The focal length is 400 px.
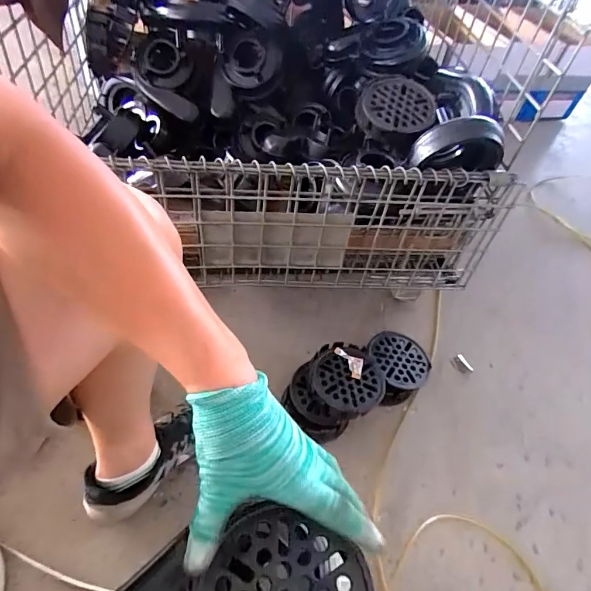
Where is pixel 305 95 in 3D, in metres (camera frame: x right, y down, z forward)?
(0.023, -0.449, 0.897)

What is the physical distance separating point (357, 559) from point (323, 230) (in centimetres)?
46.2

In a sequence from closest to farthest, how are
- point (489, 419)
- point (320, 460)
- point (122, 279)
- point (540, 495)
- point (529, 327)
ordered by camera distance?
point (122, 279) < point (320, 460) < point (540, 495) < point (489, 419) < point (529, 327)

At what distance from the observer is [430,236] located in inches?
27.74

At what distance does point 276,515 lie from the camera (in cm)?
33.6

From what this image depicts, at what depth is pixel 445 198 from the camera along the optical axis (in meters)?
0.644

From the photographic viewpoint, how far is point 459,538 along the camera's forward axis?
2.205 ft

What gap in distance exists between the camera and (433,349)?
2.914 feet

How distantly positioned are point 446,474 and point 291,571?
514 mm

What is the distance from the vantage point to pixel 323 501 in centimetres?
29.9

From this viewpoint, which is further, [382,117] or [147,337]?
[382,117]

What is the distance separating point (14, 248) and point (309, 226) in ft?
1.424

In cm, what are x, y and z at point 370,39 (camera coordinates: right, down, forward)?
(14.8, -50.9, 79.5)

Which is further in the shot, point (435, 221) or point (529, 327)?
point (529, 327)

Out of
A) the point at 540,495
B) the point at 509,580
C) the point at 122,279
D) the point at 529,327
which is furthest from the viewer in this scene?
the point at 529,327

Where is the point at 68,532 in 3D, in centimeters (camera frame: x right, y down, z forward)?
(-35.7, 37.1, 62.8)

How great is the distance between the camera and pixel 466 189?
25.01 inches

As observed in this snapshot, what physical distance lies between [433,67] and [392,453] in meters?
0.777

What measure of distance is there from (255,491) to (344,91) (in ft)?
2.775

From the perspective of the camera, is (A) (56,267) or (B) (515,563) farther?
(B) (515,563)

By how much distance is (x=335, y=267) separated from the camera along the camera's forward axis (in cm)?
72.2

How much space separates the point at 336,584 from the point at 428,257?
1.858 ft

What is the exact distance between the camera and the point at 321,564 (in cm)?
31.8
